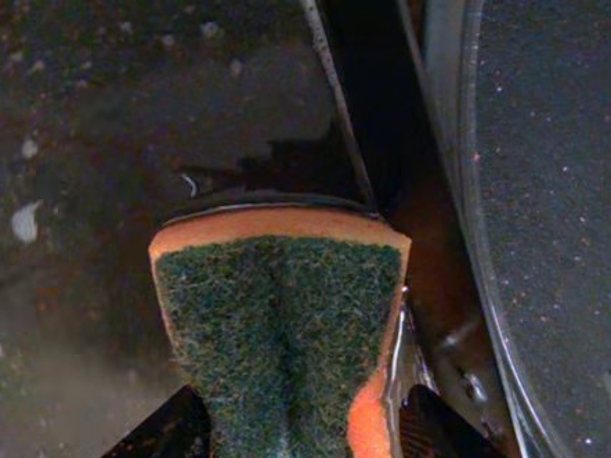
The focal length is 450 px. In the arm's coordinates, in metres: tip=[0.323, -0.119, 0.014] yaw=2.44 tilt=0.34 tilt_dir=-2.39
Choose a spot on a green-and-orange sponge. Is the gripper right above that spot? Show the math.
Green-and-orange sponge: at (273, 345)
Going straight down, the gripper lands at: (300, 409)
Gap right in the image ≈ -0.006 m
Gap up in the image ≈ 0.015 m
Image right, in the arm's axes = (cos(yaw), sin(yaw)) = (cos(2.44), sin(2.44)) = (-0.764, 0.645)
Image up, in the arm's axes = (-sin(yaw), cos(yaw)) = (-0.645, -0.764)
Move = gap right · image right + gap up · image up = -0.006 · (-0.764, 0.645) + 0.015 · (-0.645, -0.764) = (-0.005, -0.015) m
Goal = tip + move = (0.323, -0.119) + (-0.005, -0.015) = (0.318, -0.134) m
Distance to move = √((-0.005)² + (-0.015)²) = 0.016 m
Lined up (within 0.02 m)? 0.016 < 0.02, so yes
